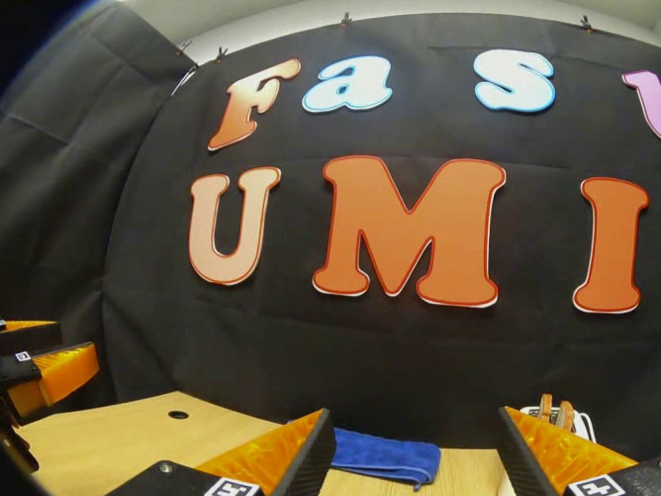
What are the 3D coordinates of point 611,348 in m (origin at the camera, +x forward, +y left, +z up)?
(0.372, -0.491, -0.201)

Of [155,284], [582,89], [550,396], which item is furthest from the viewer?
[155,284]

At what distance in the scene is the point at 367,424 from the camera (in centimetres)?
53.8

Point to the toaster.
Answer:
(558,421)

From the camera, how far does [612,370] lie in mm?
364

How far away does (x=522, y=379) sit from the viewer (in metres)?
0.43

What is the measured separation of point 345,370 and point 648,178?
76.3 cm

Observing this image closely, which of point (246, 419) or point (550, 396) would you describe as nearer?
point (550, 396)

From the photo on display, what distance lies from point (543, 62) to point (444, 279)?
2.155 feet

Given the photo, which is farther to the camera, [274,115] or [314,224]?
[274,115]

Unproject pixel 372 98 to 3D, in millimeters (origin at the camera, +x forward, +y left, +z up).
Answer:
(653, -74, 391)

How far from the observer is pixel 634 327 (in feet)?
1.17

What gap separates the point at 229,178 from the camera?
0.74 metres

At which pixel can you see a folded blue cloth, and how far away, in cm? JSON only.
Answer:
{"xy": [382, 455], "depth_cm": 44.9}

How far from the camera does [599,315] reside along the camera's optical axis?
1.283 feet

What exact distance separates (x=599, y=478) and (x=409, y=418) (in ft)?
1.83

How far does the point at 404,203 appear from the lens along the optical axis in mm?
547

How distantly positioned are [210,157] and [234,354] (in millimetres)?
562

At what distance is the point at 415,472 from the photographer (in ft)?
1.27
